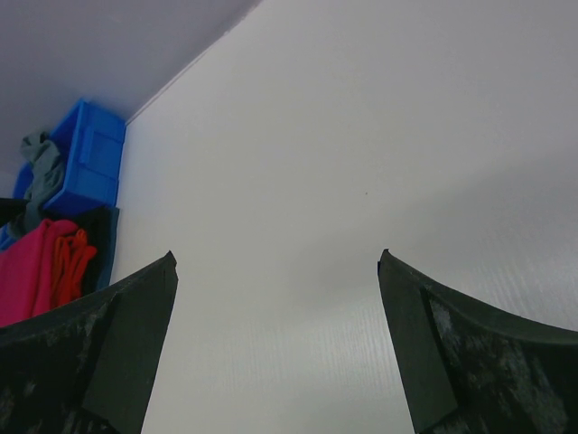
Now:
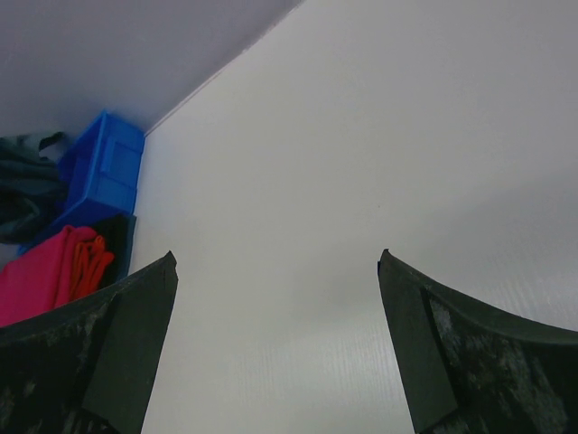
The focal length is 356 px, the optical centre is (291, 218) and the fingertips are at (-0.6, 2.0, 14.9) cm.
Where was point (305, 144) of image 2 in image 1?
[294, 130]
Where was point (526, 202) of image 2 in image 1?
[520, 185]
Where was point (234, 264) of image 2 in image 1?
[222, 256]
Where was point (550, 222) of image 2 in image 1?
[543, 206]
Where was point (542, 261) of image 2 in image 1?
[535, 247]
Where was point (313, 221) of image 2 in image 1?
[304, 211]
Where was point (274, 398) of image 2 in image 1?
[262, 391]
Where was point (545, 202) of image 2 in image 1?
[538, 186]
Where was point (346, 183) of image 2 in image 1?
[337, 170]
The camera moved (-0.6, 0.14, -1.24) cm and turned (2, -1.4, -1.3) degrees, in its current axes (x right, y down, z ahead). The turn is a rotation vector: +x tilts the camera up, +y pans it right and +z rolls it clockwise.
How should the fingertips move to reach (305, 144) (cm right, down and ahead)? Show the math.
In image 1: (294, 130)
Lens distortion: small
Without the rotation = (294, 130) rotated by (-2, 1.4, 1.3) degrees = (304, 143)
Shift in x = 304 - 305 = -1 px, too small to triangulate
Estimated depth ~ 39.1 cm
Right of the camera = (x - centre x) * depth / focal length = (305 - 291) * 39.1 / 356 = 1.5 cm
Down from the camera = (y - centre y) * depth / focal length = (144 - 218) * 39.1 / 356 = -8.1 cm
Offset = (right, down, depth) - fingertips = (1.5, -8.1, 39.1) - (-0.6, 2.0, 14.9) = (2.1, -10.1, 24.2) cm
If I closed now, would that point be between the fingertips? no
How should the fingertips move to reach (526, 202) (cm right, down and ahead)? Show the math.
In image 1: (520, 185)
Lens distortion: small
Without the rotation = (520, 185) rotated by (-2, 1.4, 1.3) degrees = (532, 202)
Shift in x = 532 - 526 = 6 px, too small to triangulate
Estimated depth ~ 23.2 cm
Right of the camera ~ 15.6 cm
Down from the camera ~ -1.1 cm
Offset = (right, down, depth) - fingertips = (15.6, -1.1, 23.2) - (-0.6, 2.0, 14.9) = (16.2, -3.1, 8.3) cm
If I closed now, would that point be between the fingertips? no
